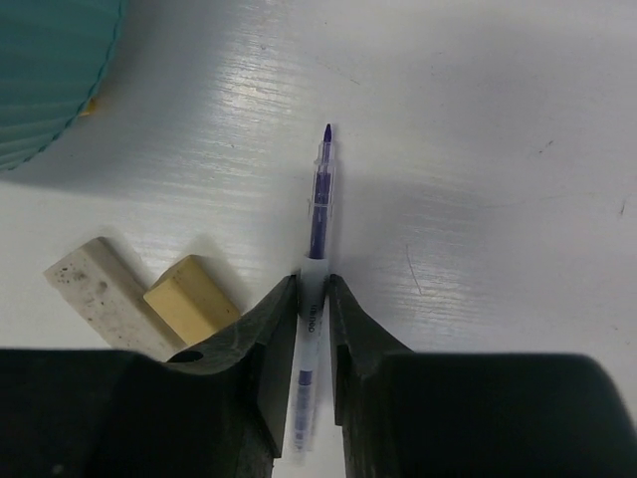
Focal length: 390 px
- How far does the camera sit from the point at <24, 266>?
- I'd estimate 0.147 m.
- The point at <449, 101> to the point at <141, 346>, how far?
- It comes to 0.142 m.
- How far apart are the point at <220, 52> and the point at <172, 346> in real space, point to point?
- Best guess: 0.107 m.
